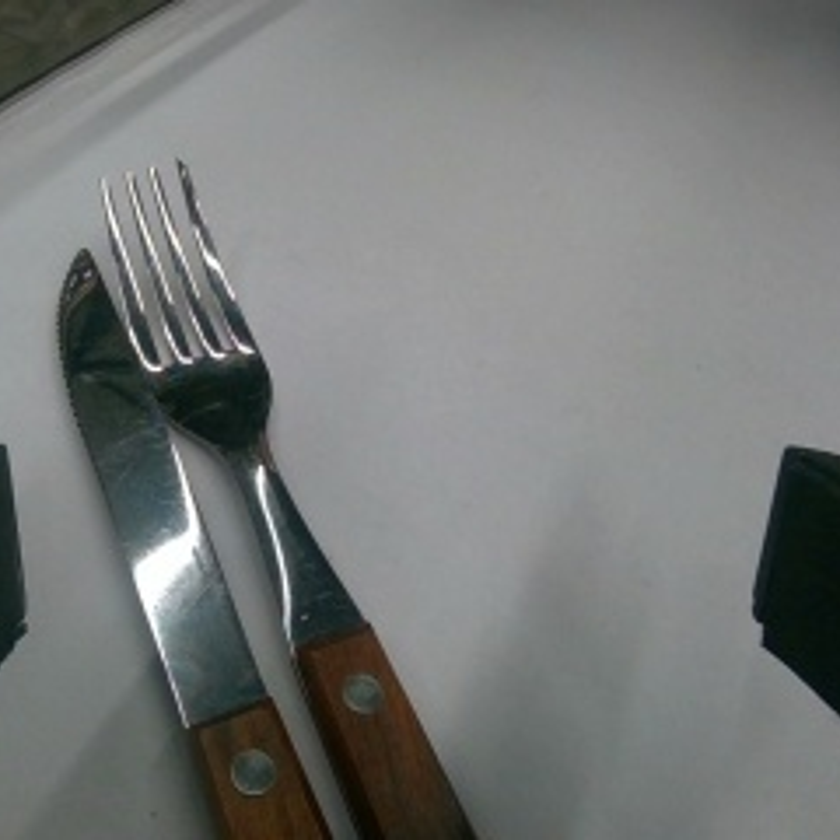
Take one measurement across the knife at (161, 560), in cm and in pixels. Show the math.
Physical span ≈ 1.3 cm
Edge pixels: (135, 571), (207, 542)
Span in pixels = sqrt((207 - 135)^2 + (571 - 542)^2) = 78 px
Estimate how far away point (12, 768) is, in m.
0.111
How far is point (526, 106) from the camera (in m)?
0.232
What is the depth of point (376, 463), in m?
0.149
